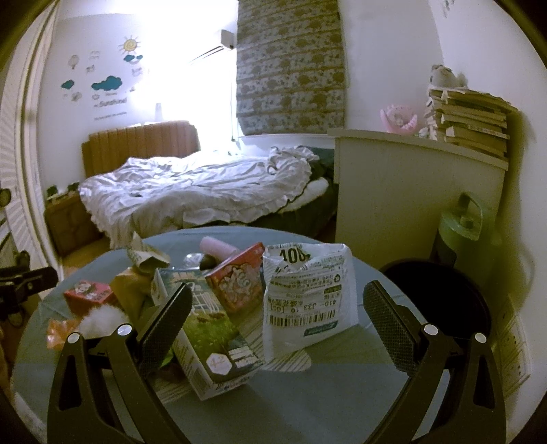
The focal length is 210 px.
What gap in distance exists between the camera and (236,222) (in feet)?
2.438

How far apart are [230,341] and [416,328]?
0.419 feet

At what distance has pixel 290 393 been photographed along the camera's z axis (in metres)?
0.139

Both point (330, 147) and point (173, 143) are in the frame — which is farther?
point (173, 143)

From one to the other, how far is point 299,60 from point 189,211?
186.7 centimetres

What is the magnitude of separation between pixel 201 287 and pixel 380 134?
23.56 inches

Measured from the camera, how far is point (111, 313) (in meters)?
0.140

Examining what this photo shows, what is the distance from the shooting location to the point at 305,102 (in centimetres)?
170.8

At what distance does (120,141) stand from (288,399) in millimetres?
2634

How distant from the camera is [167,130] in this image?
2240 mm

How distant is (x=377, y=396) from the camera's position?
4.84 inches

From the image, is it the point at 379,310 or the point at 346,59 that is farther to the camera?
the point at 346,59

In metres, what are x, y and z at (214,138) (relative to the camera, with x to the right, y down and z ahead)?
(-0.809, -1.172, 2.524)

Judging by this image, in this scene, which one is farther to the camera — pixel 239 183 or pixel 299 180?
pixel 239 183

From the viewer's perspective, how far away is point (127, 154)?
186.8cm

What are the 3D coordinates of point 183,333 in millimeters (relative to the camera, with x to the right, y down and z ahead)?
(-66, 76, 128)

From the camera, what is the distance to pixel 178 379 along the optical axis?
13.7 centimetres

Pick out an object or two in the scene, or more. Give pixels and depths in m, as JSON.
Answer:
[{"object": "black bin", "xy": [441, 301], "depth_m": 0.361}, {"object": "green-and-white carton", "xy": [212, 345], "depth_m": 0.130}, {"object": "white printed bag", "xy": [307, 305], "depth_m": 0.160}, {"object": "red carton", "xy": [237, 281], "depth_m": 0.218}]
